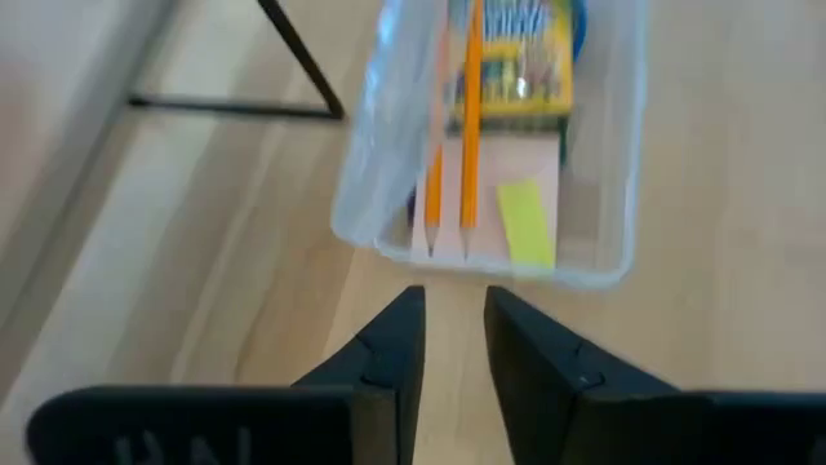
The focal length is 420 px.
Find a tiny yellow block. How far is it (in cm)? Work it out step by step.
Location: (524, 221)
Edges: (515, 182), (536, 266)
Apparent size = √((536 − 515)² + (266 − 182)²) = 87 px
True size ≈ 4.8 cm
Distance = focal length × true size ÷ apparent size = 420 × 4.8 ÷ 87 = 23.2 cm
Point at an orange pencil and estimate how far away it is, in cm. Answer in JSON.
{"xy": [471, 116], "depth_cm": 22.6}
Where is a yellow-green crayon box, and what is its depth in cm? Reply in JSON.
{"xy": [524, 52], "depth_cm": 22.6}
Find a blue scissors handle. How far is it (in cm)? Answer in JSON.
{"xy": [578, 20], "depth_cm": 23.9}
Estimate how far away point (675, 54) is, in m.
0.247
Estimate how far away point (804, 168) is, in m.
0.210
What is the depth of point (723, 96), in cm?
23.2
